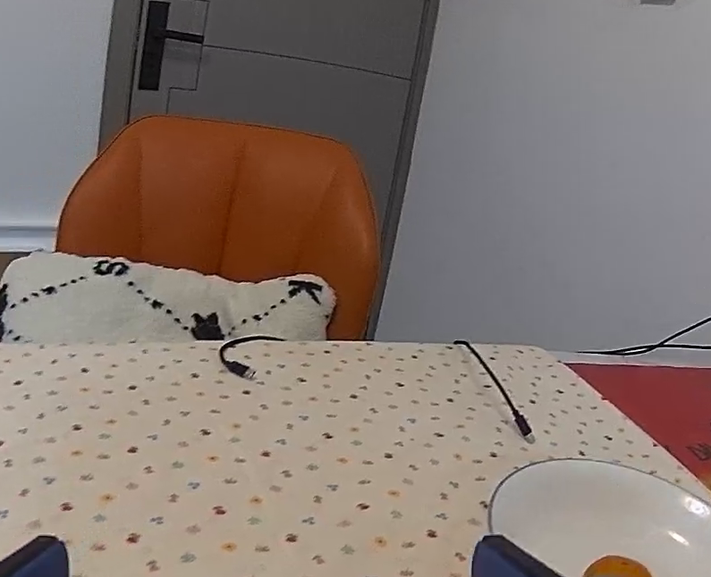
Question: From this vantage point, how far off is point 402,480? Answer in a sentence.
Answer: Point 402,480 sits about 0.43m away.

Question: Tell me the distance from the viewpoint to point 469,210. Answer in a sentence.
Answer: It's 1.70m away.

Question: Need the farther of point 246,401 and point 179,101 from the camera. Answer in a sentence.
Answer: My answer is point 179,101.

